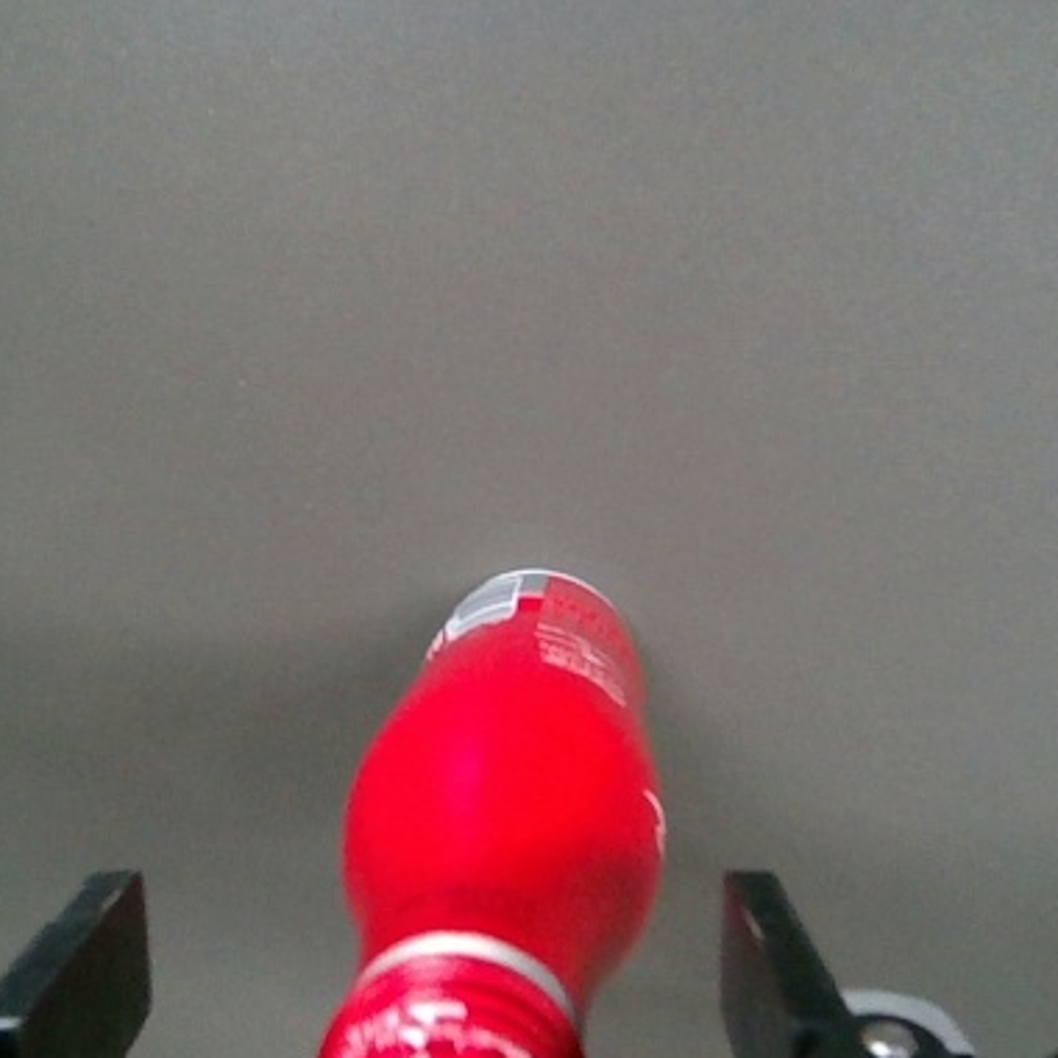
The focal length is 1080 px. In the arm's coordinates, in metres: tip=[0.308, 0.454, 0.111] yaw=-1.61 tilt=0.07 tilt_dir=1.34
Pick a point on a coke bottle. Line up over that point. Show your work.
Coke bottle: pixel (505, 814)
Going straight down, the gripper lands at: (421, 899)
Error right in the picture ≈ 0.012 m
Error up in the picture ≈ 0.015 m
Picture right, in the arm's axes = (cos(yaw), sin(yaw)) = (cos(-1.61), sin(-1.61)) = (-0.039, -0.999)
Picture up, in the arm's axes = (-sin(yaw), cos(yaw)) = (0.999, -0.039)
Move = error right * picture right + error up * picture up = 0.012 * (-0.039, -0.999) + 0.015 * (0.999, -0.039) = (0.015, -0.013) m
Target = tip + move = (0.308, 0.454) + (0.015, -0.013) = (0.323, 0.441) m
Length of the move = sqrt(0.015^2 + (-0.013)^2) = 0.01985 m
Already lined up (within 0.02 m)? 0.01985 < 0.02, so yes
